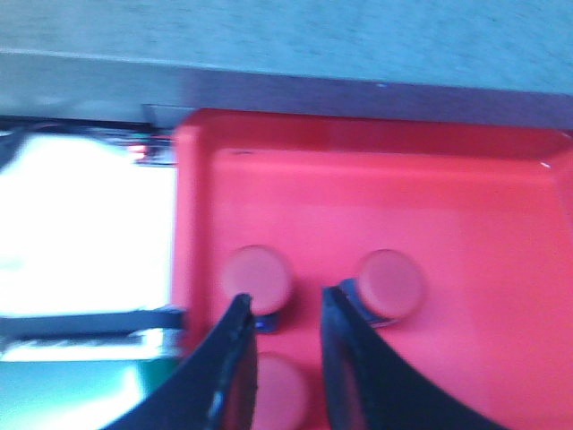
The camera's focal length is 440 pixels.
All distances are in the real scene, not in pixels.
[INFO] range the spot at (492, 308) to the spot at (441, 215): 3.1 inches
[INFO] the spot at (221, 210) depth (from camera): 13.0 inches
[INFO] camera-to-spot at (492, 308) distance: 12.7 inches
[INFO] camera proximity the spot at (542, 163) vs the spot at (105, 268): the spot at (105, 268)
